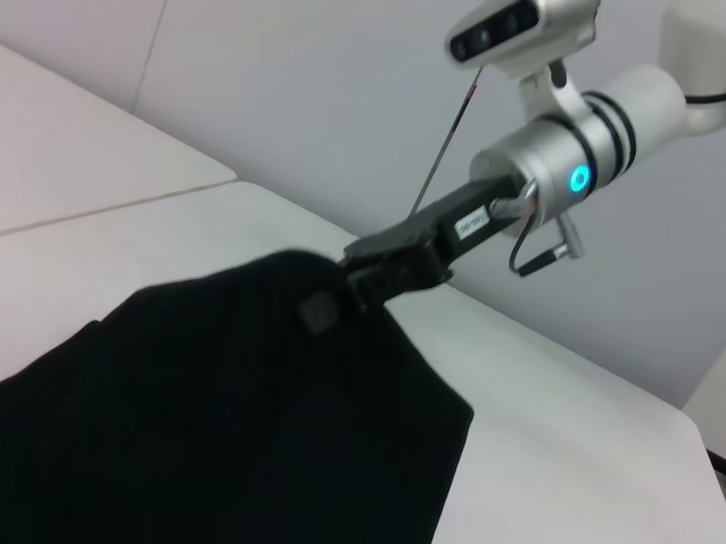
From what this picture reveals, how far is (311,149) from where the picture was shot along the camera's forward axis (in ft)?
2.786

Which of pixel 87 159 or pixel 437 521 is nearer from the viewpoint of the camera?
pixel 437 521

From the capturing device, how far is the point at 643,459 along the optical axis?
617 mm

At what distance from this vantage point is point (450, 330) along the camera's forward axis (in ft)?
2.277

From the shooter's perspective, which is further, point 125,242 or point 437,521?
point 125,242

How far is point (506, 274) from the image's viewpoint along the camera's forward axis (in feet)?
2.724

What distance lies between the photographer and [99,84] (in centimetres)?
89.7

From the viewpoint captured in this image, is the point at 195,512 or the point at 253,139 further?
the point at 253,139

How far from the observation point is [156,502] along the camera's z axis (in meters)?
0.325

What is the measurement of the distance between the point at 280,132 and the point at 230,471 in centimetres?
56.6

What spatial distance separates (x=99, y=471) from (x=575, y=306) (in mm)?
623

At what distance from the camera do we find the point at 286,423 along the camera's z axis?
40.9 centimetres

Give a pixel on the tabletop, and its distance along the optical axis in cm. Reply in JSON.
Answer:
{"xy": [545, 410], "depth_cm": 62.2}

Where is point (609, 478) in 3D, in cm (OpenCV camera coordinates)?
(19.4, 16.4, 55.4)

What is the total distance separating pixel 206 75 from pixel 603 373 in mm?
585

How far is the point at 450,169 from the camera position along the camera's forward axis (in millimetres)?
813

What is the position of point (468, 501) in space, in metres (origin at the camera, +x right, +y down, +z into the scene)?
(0.067, 0.146, 0.443)

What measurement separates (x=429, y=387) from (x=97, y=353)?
0.241 meters
